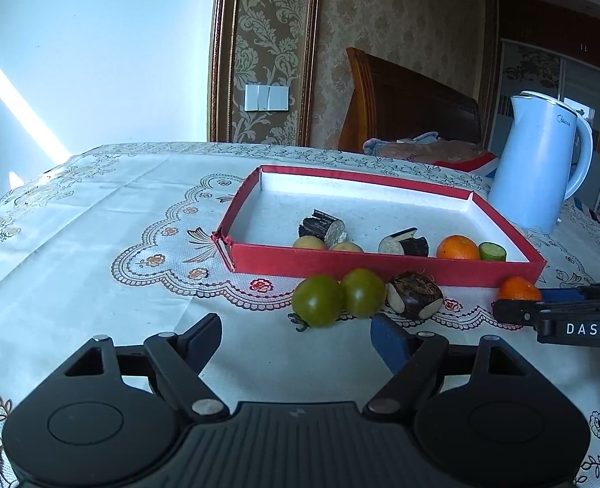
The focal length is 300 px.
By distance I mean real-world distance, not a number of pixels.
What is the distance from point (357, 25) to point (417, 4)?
62.8cm

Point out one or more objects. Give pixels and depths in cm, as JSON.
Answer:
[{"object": "red tray", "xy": [380, 265], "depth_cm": 22.6}, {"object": "patterned white cloth", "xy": [99, 220], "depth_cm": 29.3}, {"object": "loose orange", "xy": [519, 288], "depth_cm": 20.1}, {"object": "dark brown root", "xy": [414, 294], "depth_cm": 20.0}, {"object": "light blue kettle", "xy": [537, 162], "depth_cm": 36.8}]

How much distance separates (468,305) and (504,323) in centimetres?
3.7

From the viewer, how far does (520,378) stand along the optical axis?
57mm

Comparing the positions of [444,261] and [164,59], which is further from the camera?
[164,59]

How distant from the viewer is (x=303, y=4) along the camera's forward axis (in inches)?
32.56

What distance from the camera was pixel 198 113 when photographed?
0.821 m

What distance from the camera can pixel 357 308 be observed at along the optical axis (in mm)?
197

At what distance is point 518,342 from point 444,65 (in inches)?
84.95

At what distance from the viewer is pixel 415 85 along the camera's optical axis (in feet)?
4.610

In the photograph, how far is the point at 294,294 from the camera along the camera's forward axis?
0.193 metres

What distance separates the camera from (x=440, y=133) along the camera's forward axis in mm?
1703

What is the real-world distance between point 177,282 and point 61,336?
0.338ft

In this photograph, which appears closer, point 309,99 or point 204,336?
point 204,336

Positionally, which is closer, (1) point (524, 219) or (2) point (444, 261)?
(2) point (444, 261)

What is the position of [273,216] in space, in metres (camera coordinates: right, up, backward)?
(-0.029, 0.031, -0.332)

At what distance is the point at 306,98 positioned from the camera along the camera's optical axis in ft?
3.402

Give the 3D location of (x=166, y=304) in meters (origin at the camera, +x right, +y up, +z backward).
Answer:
(-0.095, -0.043, -0.198)
